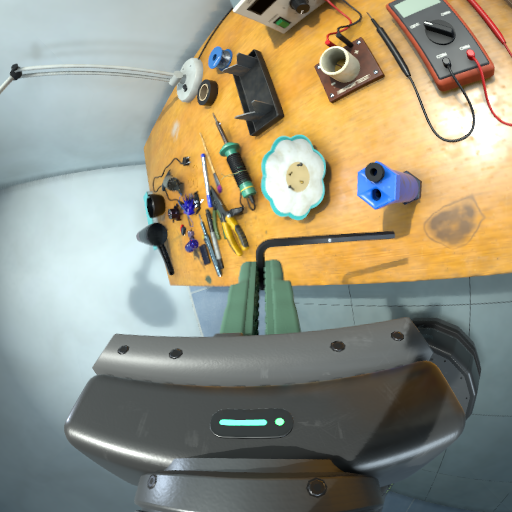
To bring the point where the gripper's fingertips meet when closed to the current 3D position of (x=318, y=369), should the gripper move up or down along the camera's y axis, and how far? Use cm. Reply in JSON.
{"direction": "down", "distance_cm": 1.9}

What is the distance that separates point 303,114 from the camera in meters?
0.29

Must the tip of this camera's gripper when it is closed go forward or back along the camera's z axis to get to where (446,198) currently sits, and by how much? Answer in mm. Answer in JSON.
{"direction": "forward", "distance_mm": 20}

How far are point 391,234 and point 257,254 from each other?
91 millimetres

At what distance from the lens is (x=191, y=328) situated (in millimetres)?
1189

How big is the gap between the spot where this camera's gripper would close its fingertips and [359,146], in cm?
20.1

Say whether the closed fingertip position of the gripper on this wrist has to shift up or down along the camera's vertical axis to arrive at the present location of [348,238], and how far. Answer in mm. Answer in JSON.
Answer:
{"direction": "up", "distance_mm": 23}

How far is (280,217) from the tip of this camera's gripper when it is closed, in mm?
225

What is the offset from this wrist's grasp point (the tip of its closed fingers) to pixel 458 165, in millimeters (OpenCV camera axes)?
(194, -100, 1)

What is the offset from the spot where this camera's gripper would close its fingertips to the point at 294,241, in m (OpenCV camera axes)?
(0.020, -0.021, -0.015)

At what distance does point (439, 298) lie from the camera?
0.79m

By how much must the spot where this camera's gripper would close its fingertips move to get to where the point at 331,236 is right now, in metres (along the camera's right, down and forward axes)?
(0.044, -0.024, -0.017)

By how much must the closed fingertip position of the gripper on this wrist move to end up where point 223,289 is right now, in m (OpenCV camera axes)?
(-0.185, 0.175, 1.161)

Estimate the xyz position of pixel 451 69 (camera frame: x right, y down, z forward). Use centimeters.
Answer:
(17.8, -17.0, 11.8)

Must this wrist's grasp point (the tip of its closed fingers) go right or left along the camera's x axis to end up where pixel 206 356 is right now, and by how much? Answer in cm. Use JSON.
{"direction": "left", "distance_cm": 1.9}

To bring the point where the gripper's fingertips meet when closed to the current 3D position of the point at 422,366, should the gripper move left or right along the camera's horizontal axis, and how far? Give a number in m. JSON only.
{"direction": "right", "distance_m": 0.043}

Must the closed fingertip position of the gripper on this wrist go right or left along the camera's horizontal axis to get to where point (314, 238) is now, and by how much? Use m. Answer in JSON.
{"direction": "right", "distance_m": 0.032}

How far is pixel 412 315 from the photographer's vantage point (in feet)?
2.93
